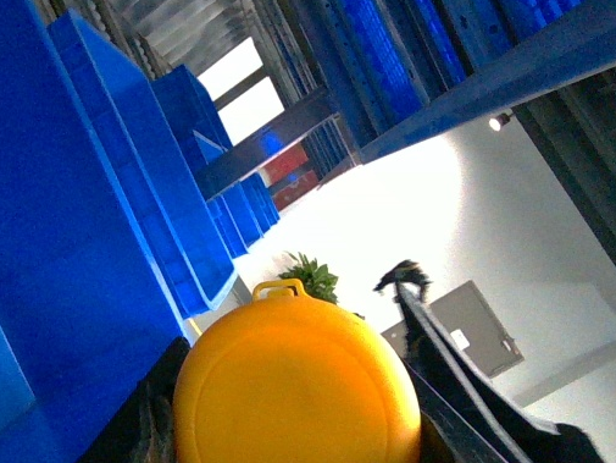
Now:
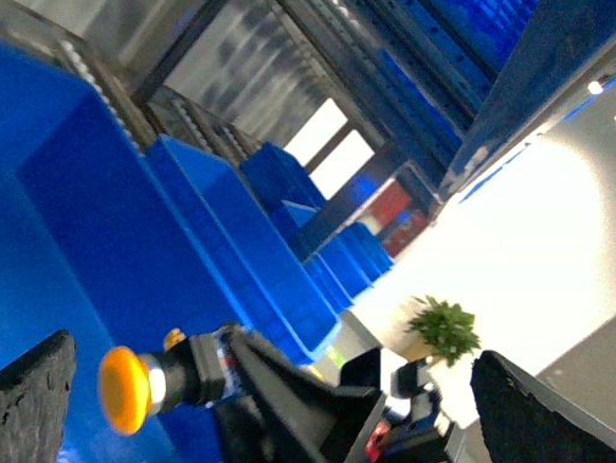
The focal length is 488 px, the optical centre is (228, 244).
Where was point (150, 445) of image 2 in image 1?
[8, 394]
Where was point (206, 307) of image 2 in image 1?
[102, 233]
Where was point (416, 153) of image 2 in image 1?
[348, 106]
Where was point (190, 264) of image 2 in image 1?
[91, 177]
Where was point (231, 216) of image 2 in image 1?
[137, 135]
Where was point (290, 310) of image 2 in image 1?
[187, 251]
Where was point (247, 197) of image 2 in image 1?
[158, 116]
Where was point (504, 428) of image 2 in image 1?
on the gripper
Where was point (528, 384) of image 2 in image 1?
on the gripper
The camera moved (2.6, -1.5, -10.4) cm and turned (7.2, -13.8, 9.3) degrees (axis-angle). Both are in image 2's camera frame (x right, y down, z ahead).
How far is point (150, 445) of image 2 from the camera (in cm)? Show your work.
In image 1: (8, 394)
Lens distortion: small
Without the rotation = (8, 394) rotated by (-7.2, 13.8, -9.3) degrees = (161, 475)
Disparity in y = 475 - 445 = 30 px
Pixels from centre = 475 - 244 = 231 px
Depth = (focal length * move down - pixels from centre * move ahead) / disparity = (488 * (-1.5) - 231 * (-10.4)) / 30 = (-732 - (-2402.4)) / 30 = 1670.4 / 30 = 55.7 cm
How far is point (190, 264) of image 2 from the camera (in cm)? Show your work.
In image 1: (91, 177)
Lens distortion: small
Without the rotation = (91, 177) rotated by (-7.2, 13.8, -9.3) degrees = (208, 253)
Disparity in x = 208 - 190 = 18 px
Pixels from centre = 208 - 228 = -20 px
Depth = (focal length * move right - pixels from centre * move ahead) / disparity = (488 * 2.6 - (-20) * (-10.4)) / 18 = (1268.8 - 208) / 18 = 1060.8 / 18 = 58.9 cm
